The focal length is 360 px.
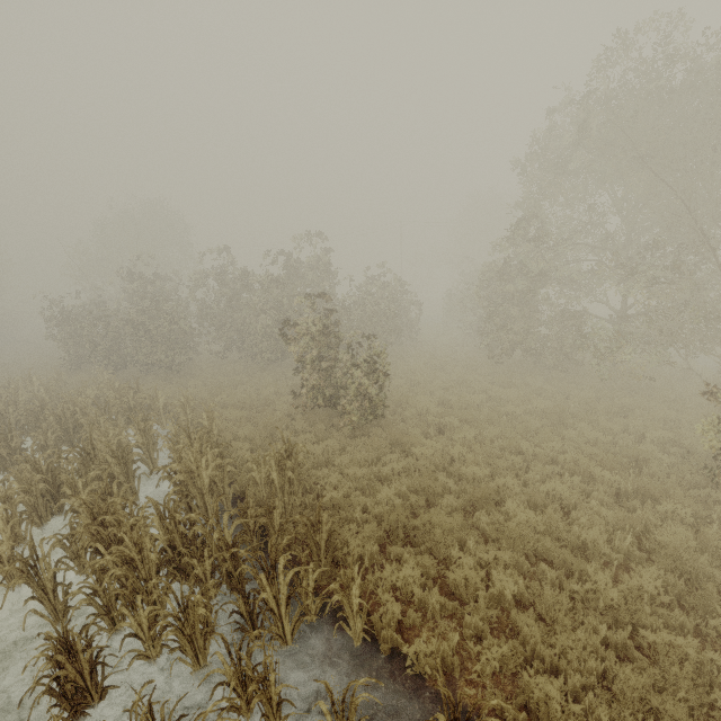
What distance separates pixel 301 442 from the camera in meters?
10.9

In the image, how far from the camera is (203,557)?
233 inches

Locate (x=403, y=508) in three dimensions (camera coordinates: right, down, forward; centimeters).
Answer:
(92, 315, 767)

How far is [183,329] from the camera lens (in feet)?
65.9

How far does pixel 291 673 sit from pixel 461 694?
3.08m

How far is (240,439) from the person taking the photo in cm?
1126

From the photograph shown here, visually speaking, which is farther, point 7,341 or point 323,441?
point 7,341

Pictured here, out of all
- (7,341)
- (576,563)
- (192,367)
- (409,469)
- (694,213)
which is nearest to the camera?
(576,563)

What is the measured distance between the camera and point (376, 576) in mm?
5762

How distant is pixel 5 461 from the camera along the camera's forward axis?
35.8ft

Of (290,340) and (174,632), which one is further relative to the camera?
(290,340)

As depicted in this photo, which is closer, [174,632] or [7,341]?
[174,632]

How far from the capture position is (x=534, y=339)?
16.9 metres

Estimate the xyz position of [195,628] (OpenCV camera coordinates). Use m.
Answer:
(-2.22, 3.59, 4.84)

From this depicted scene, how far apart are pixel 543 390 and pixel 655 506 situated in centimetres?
681

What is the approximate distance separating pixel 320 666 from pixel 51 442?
1149cm

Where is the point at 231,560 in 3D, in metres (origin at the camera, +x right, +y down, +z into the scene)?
(-2.11, 3.28, 5.91)

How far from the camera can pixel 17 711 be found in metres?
4.86

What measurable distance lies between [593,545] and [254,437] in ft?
29.4

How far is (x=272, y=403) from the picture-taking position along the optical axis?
15.3 m

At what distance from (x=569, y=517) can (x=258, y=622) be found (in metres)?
6.30

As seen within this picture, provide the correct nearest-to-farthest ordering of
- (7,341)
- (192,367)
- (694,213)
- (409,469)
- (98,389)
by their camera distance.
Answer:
(409,469), (694,213), (98,389), (192,367), (7,341)

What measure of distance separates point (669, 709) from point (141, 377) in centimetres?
2263
